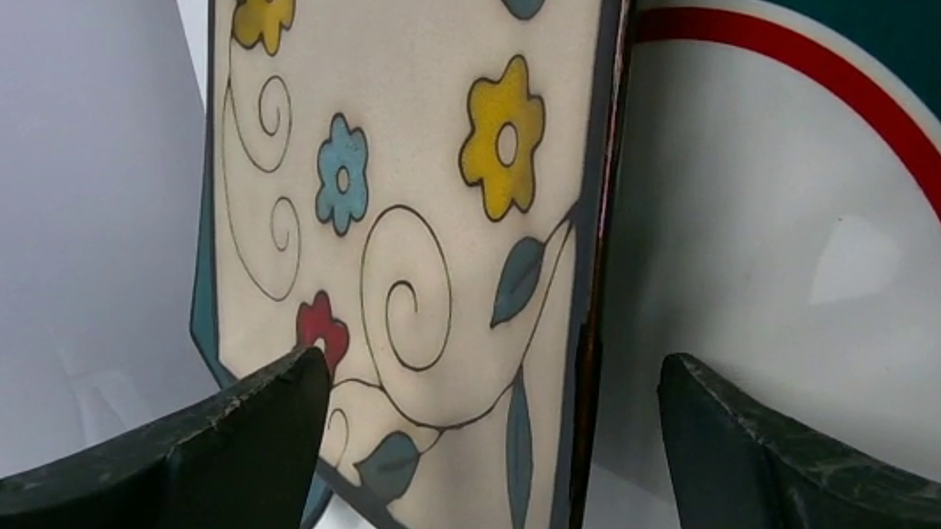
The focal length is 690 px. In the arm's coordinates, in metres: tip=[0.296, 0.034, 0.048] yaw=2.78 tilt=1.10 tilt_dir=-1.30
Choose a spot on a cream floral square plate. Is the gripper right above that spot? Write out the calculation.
Cream floral square plate: at (420, 13)
Spot straight below the gripper: (499, 365)
Error right in the image: about -0.032 m
Error up in the image: about 0.082 m
Image right, in the arm's axes = (cos(yaw), sin(yaw)) = (cos(2.78), sin(2.78)) = (-0.935, 0.354)
Image up, in the arm's axes = (-sin(yaw), cos(yaw)) = (-0.354, -0.935)
Move = error right * image right + error up * image up = -0.032 * (-0.935, 0.354) + 0.082 * (-0.354, -0.935) = (0.001, -0.088) m
Target = tip + move = (0.296, 0.034) + (0.001, -0.088) = (0.297, -0.054) m
Length of the move = sqrt(0.001^2 + (-0.088)^2) = 0.088 m
Lined up (within 0.02 m)? 0.088 >= 0.02, so no
